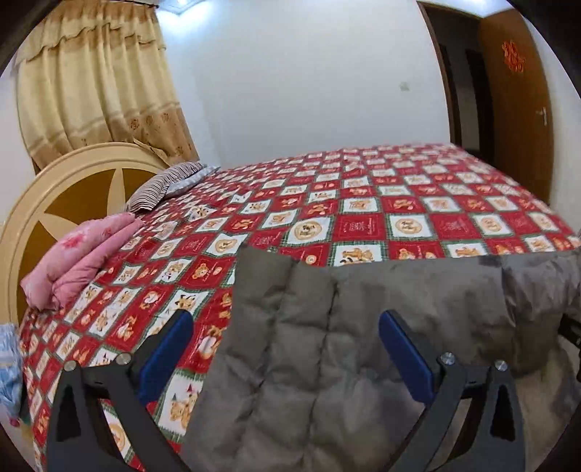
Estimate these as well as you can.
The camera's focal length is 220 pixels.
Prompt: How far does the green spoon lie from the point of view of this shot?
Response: I can't see the green spoon here.

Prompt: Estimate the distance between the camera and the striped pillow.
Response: 3.7 feet.

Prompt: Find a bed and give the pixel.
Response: (x=363, y=225)

